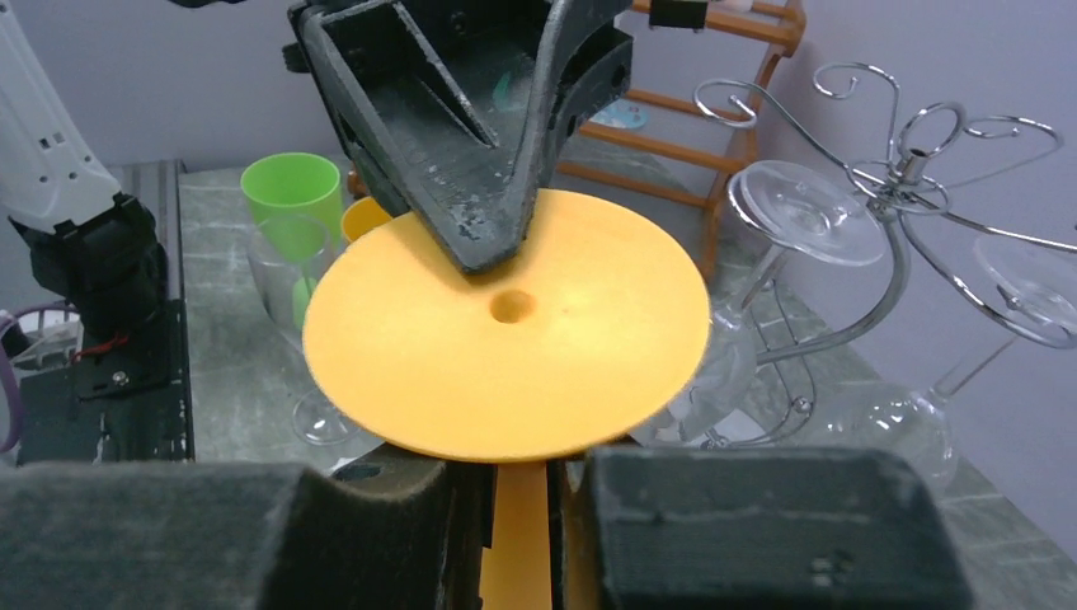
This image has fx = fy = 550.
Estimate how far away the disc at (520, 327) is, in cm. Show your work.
Actual size: about 7.2 cm
Endpoints: (307, 365), (708, 295)
Size in pixels = sqrt((708 - 307)^2 + (365 - 295)^2) = 407 px
Distance = focal length * actual size / size in pixels = 550 * 7.2 / 407 = 9.7 cm
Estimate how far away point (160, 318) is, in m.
0.55
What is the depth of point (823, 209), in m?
0.25
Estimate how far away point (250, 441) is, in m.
0.49
